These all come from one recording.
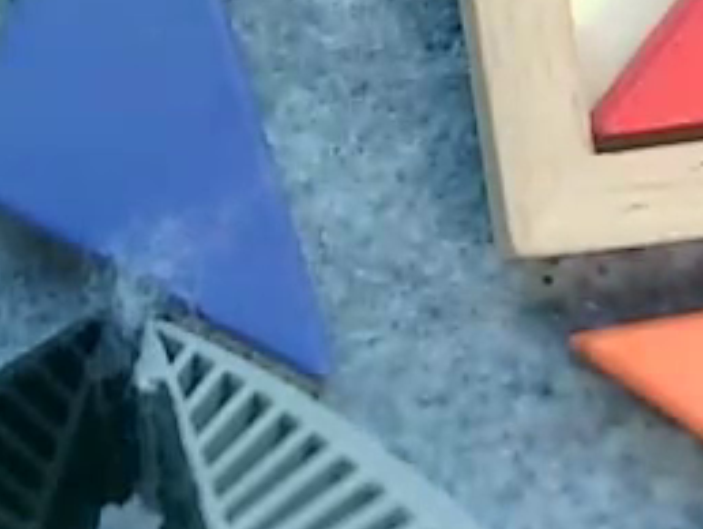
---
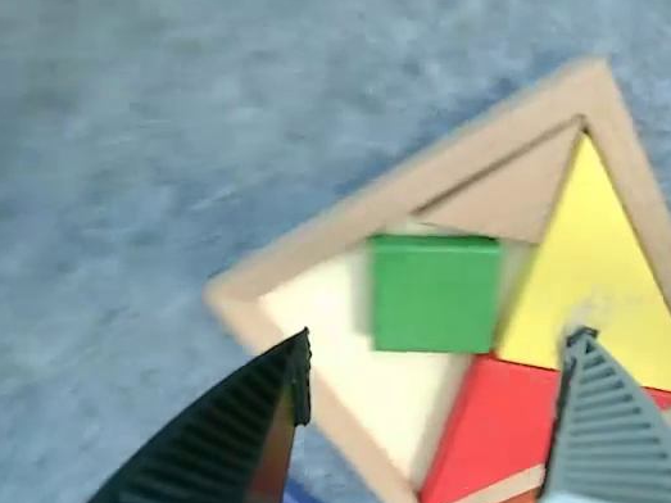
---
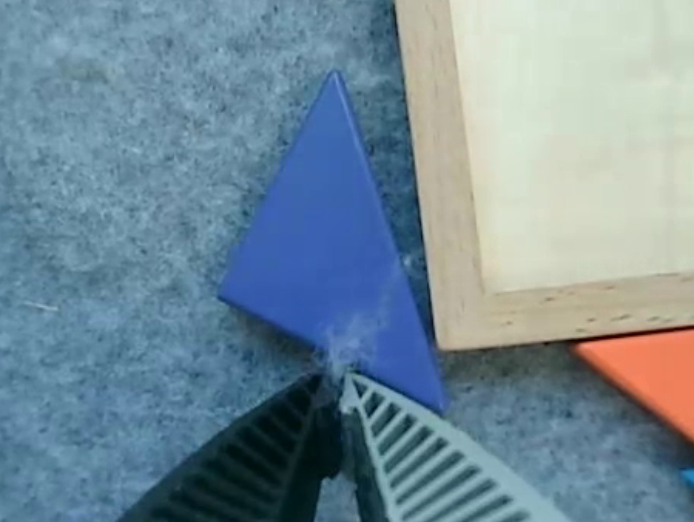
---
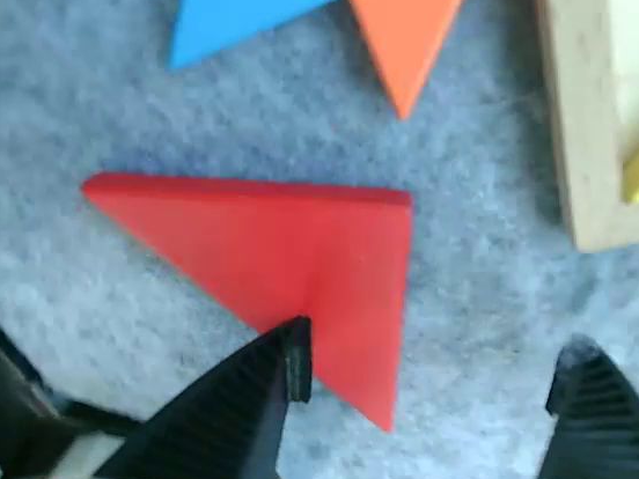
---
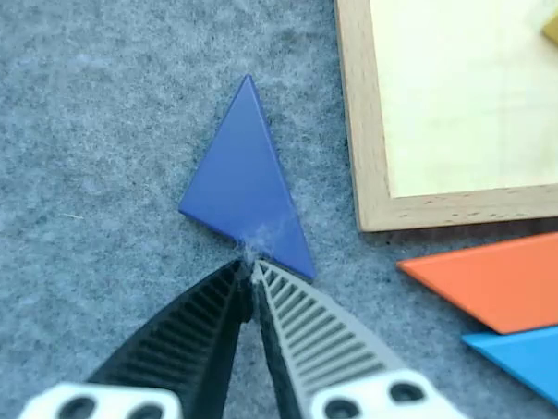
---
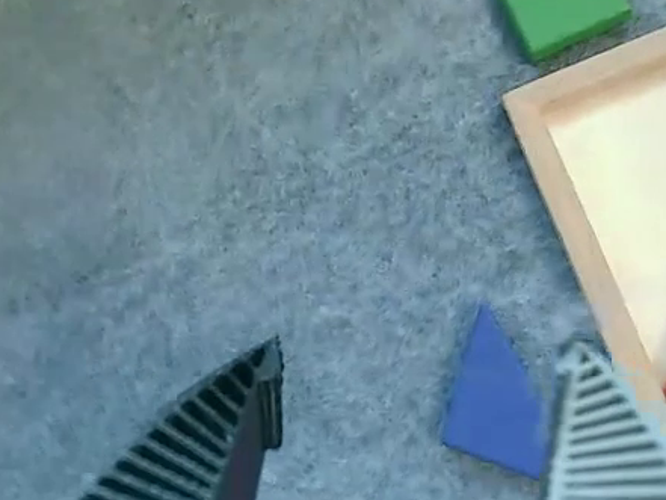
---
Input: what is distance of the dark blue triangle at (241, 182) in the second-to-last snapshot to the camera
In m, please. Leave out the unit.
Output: 0.122
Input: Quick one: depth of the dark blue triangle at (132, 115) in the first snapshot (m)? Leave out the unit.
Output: 0.119
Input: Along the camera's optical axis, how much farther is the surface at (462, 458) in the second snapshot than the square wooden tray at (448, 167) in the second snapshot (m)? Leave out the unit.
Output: 0.044
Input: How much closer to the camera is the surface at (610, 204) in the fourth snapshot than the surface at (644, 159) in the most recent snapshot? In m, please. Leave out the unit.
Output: 0.122
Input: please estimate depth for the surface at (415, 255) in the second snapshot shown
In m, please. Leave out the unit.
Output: 0.154
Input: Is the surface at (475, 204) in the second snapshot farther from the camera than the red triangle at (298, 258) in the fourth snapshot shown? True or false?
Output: true
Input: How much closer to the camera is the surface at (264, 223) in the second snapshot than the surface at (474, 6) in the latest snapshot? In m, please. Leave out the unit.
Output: 0.088
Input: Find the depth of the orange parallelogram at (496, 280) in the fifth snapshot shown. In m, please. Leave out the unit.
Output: 0.114
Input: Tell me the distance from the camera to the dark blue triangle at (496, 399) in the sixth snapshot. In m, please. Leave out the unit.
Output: 0.210
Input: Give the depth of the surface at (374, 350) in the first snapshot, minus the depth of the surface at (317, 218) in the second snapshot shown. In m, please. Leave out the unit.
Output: -0.029
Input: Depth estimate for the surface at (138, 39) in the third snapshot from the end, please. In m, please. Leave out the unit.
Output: 0.098
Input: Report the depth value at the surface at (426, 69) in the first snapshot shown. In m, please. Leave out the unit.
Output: 0.130
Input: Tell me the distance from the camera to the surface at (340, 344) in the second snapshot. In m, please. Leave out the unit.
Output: 0.178
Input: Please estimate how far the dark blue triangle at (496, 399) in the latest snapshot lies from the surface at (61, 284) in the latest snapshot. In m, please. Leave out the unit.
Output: 0.181
